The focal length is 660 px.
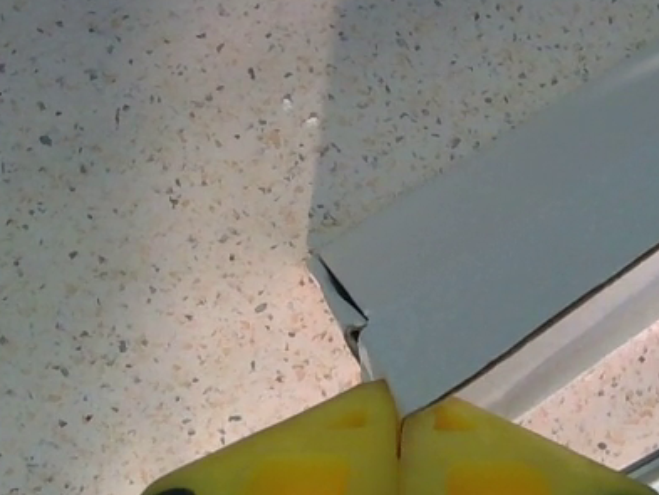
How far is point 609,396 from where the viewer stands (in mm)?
239

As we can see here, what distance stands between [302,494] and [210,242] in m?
0.16

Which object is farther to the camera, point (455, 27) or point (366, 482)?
point (455, 27)

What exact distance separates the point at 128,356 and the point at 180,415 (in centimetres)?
2.7

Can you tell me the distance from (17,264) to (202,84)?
0.09 meters

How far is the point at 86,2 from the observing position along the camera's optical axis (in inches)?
8.97

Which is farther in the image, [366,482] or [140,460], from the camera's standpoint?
[140,460]

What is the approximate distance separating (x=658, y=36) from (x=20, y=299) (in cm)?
25.1

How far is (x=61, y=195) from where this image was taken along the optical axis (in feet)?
0.75

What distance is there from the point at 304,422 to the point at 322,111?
0.546 ft

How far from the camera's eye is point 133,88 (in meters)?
0.23

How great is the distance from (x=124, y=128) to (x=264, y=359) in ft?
0.31

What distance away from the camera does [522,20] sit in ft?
0.77

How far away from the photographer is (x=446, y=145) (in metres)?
0.23

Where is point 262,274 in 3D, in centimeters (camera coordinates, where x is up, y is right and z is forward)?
(-0.9, -2.3, 23.3)

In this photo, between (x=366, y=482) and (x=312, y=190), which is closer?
(x=366, y=482)

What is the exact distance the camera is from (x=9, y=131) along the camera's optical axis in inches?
8.97

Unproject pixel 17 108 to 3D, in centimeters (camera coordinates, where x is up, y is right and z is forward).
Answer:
(4.8, -10.6, 22.8)

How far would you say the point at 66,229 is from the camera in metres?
0.23

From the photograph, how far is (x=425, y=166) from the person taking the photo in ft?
0.77

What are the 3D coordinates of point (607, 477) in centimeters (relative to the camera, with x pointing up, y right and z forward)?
(-2.3, 2.8, 6.6)
